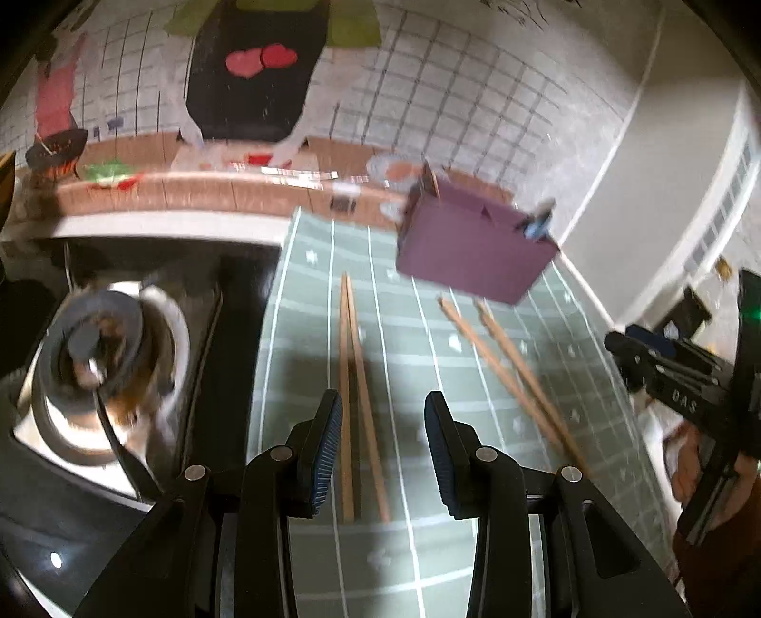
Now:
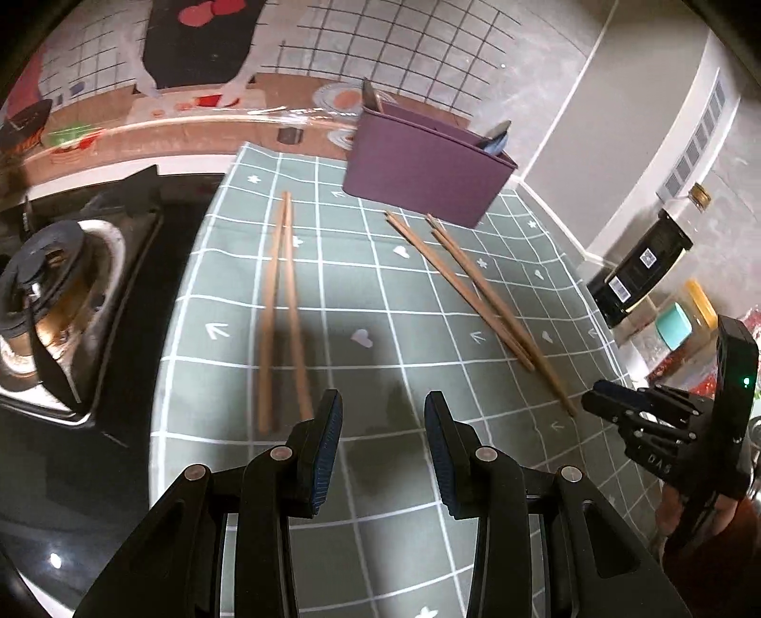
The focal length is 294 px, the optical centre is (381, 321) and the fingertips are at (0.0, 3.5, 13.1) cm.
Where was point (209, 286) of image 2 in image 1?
[282, 381]
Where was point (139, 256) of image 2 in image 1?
[206, 342]
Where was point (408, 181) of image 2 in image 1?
[459, 266]
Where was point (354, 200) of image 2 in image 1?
[408, 282]
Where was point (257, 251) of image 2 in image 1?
[324, 343]
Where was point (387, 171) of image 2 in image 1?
[440, 255]
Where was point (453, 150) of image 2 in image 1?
[502, 236]
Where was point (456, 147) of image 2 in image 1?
[505, 233]
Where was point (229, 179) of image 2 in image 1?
[288, 256]
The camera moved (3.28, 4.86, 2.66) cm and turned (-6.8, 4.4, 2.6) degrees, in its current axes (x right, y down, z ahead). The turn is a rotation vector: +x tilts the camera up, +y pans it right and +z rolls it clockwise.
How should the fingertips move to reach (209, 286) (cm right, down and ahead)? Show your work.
Match in image 1: (282, 381)
Lens distortion: too large to triangulate
Depth by eye ≈ 17.8 cm
Right of the camera ≈ -12.0 cm
Down from the camera ≈ -2.4 cm
Offset = (right, down, depth) - fingertips = (-12.0, -2.4, 17.8) - (0.0, 3.5, 13.1) = (-12.0, -5.9, 4.7) cm
Between the fingers? no
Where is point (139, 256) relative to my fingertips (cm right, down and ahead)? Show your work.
Match in image 1: (206, 342)
Lens distortion: too large to triangulate
Depth by eye ≈ 16.6 cm
Right of the camera ≈ -18.9 cm
Down from the camera ≈ -5.1 cm
Offset = (right, down, depth) - fingertips = (-18.9, -5.1, 16.6) - (0.0, 3.5, 13.1) = (-18.9, -8.6, 3.5) cm
Between the fingers? no
